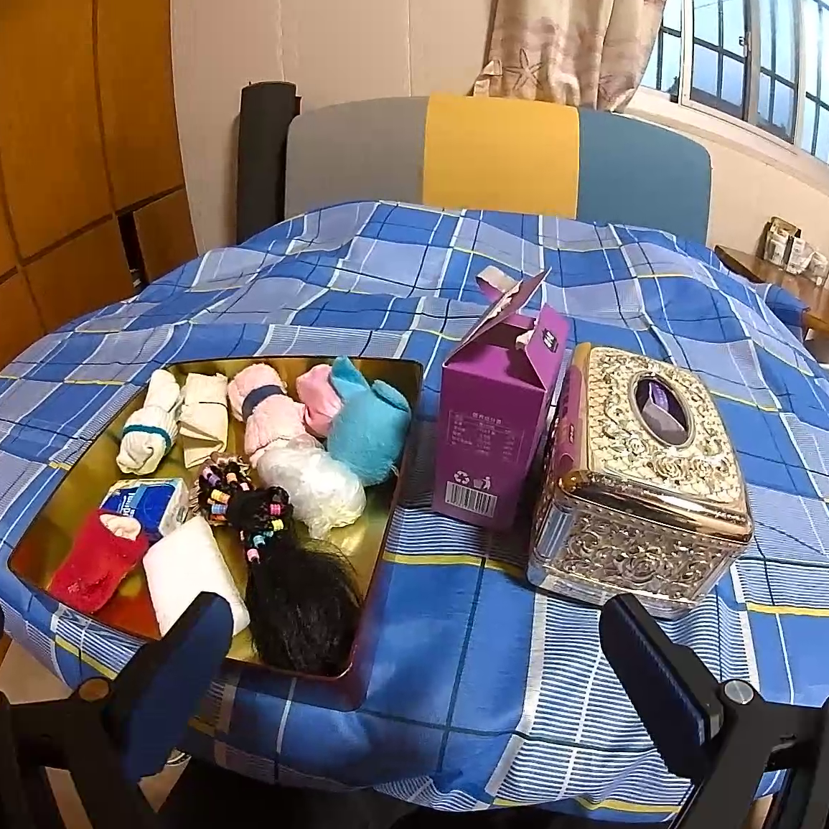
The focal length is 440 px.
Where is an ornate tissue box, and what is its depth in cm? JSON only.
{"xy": [642, 481], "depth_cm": 19.8}
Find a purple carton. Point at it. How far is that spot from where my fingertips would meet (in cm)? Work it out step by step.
Where the fingertips would meet: pixel (418, 588), depth ~ 12.9 cm
Purple carton: pixel (491, 423), depth ~ 24.8 cm
Forward = object depth - fingertip depth = 24.8 - 12.9 = 11.9 cm
Right of the fingertips ~ 4.2 cm
Down from the fingertips ~ -6.1 cm
Distance = sqrt(forward**2 + right**2 + down**2) = sqrt(11.9**2 + 4.2**2 + (-6.1)**2) = 14.0 cm
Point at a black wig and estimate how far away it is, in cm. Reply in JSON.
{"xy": [304, 603], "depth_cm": 22.9}
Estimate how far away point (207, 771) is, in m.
0.24
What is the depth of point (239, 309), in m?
0.61
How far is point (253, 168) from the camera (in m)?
1.01
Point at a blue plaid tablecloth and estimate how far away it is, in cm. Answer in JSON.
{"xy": [563, 653], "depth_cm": 23.0}
